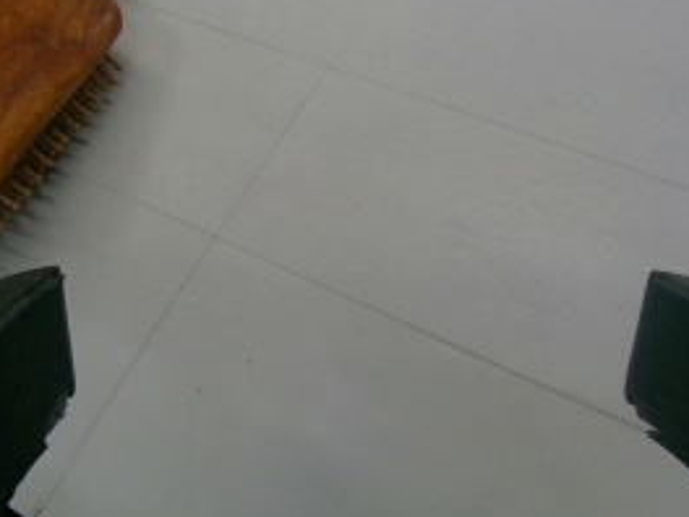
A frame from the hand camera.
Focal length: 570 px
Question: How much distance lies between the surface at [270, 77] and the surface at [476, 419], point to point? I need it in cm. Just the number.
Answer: 15.9

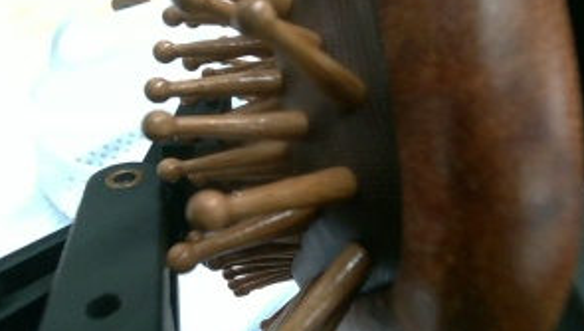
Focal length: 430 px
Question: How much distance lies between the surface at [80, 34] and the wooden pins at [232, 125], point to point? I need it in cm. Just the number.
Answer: 28.7

